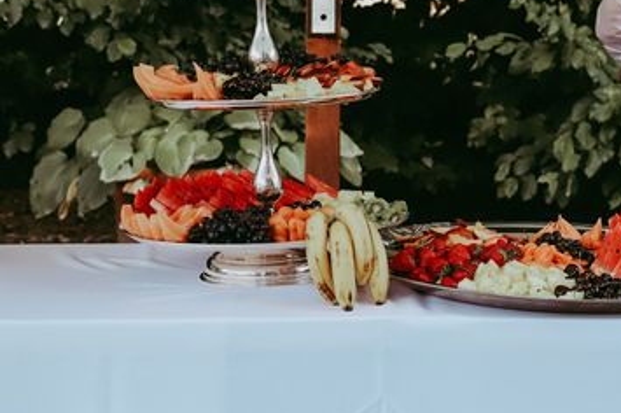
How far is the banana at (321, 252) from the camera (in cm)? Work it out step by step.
Endpoints: (321, 211), (328, 300)
Actual size: about 14.0 cm
Size in the image = sqrt((328 - 321)^2 + (300 - 211)^2) = 89 px
Focal length: about 2590 px
Distance from the camera = focal length * actual size / size in the image = 2590 * 14.0 / 89 = 407.4 cm
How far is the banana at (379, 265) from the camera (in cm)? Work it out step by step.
Endpoints: (378, 230), (375, 304)
Actual size: about 11.5 cm
Size in the image = sqrt((378 - 375)^2 + (304 - 230)^2) = 74 px
Distance from the camera = focal length * actual size / size in the image = 2590 * 11.5 / 74 = 402.5 cm
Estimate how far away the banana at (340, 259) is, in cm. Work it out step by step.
Endpoints: (338, 219), (346, 309)
Actual size: about 13.9 cm
Size in the image = sqrt((346 - 338)^2 + (309 - 219)^2) = 90 px
Distance from the camera = focal length * actual size / size in the image = 2590 * 13.9 / 90 = 400.0 cm
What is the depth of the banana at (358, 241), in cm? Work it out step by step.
Endpoints: (340, 200), (366, 285)
Actual size: about 13.9 cm
Size in the image = sqrt((366 - 340)^2 + (285 - 200)^2) = 89 px
Distance from the camera = focal length * actual size / size in the image = 2590 * 13.9 / 89 = 404.5 cm
